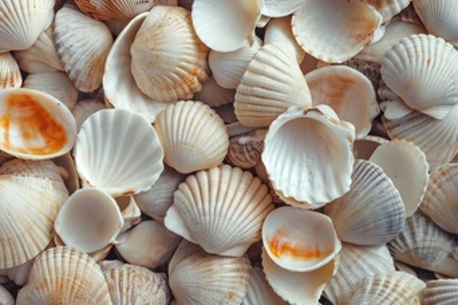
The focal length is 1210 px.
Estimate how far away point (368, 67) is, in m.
0.429
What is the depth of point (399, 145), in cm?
42.0
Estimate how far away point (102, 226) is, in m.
0.418
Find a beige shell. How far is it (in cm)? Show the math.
Pixel: (168, 55)
Endpoints: (164, 6), (172, 100)
Apparent size = √((172 − 164)² + (100 − 6)²) = 94 px
Real size ≈ 3.3 cm
Depth = focal length × real size ÷ apparent size = 1210 × 3.3 ÷ 94 = 42.5 cm
